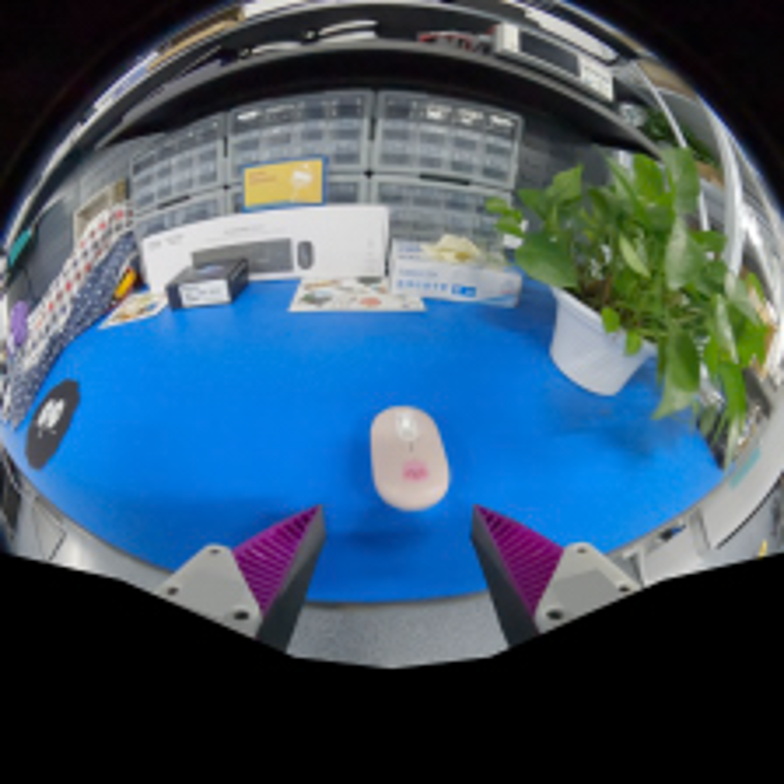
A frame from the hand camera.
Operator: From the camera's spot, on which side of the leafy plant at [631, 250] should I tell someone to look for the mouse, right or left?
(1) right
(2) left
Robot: 2
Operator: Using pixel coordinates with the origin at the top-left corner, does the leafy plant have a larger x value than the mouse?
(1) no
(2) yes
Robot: 2
